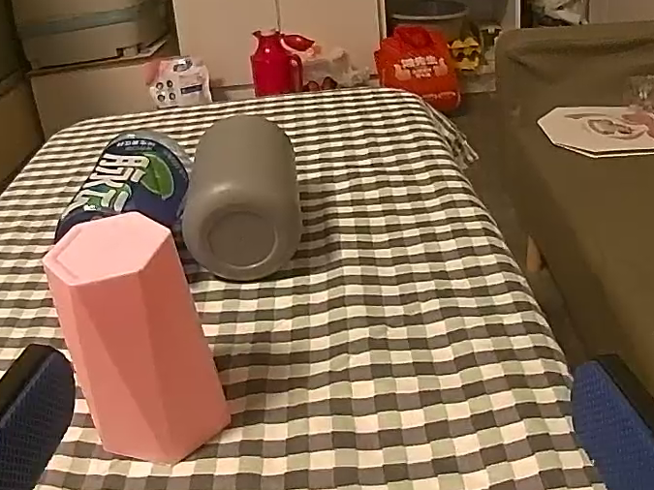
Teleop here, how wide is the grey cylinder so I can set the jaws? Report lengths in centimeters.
roughly 6.4 cm
